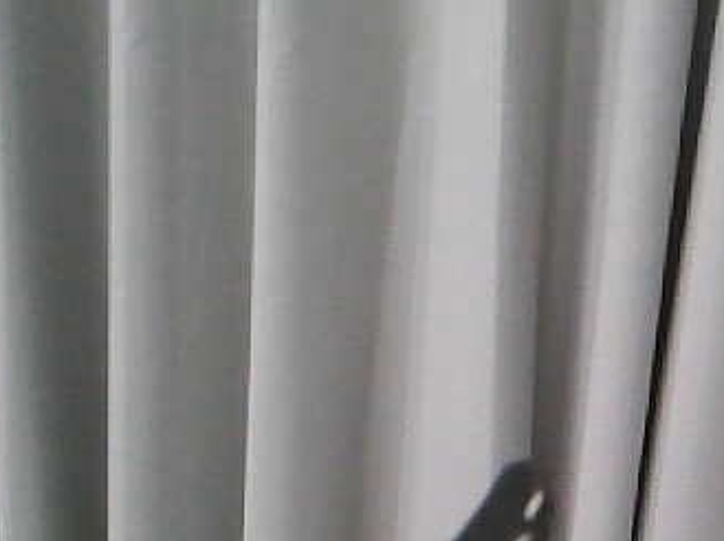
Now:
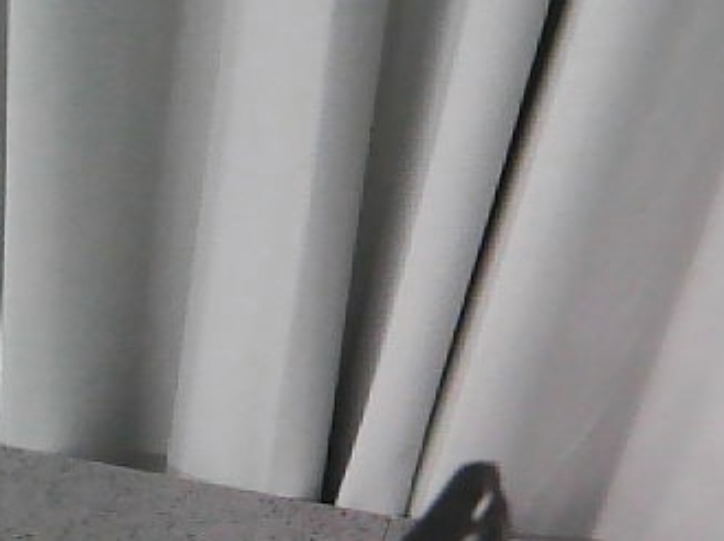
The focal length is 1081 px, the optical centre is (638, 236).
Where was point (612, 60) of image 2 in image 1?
[721, 315]
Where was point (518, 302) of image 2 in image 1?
out of view
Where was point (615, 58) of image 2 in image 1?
[722, 313]
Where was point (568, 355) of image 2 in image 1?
out of view
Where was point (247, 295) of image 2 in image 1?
out of view
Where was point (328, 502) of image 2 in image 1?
out of view
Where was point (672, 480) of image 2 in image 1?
out of view
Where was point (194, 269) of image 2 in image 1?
out of view
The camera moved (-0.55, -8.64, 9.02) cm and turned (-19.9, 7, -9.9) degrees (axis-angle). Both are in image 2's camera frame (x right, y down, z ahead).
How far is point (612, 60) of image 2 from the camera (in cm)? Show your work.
Match in image 1: (721, 315)
Lens distortion: small
Without the rotation = (721, 315) rotated by (19.9, -7, 9.9) degrees = (607, -65)
Parallax in y = -65 − 60 = -125 px
Pixels from centre = -65 − 236 = -301 px
Depth = (focal length × move down − pixels from centre × move ahead) / parallax = (1081 × (-8.64) − (-301) × 9.02) / (-125) = (-9339.84 − (-2715.02)) / (-125) = -6624.82 / (-125) = 53.0 cm
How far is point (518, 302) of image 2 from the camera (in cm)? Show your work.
Match in image 1: out of view, so can't triangulate
Depth ≈ 58.5 cm
